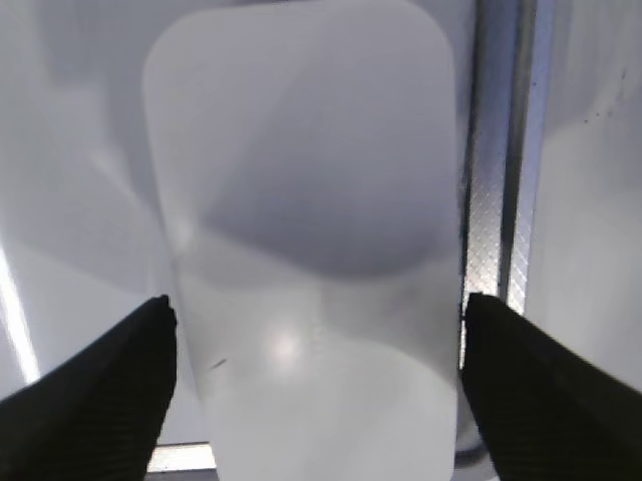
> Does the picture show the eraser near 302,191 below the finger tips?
no
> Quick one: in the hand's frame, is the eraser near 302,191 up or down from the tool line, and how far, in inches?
1.0 in up
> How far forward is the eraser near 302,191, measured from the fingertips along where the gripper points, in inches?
~1.1 in
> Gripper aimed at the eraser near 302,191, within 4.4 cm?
yes
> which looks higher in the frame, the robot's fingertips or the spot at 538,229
the spot at 538,229
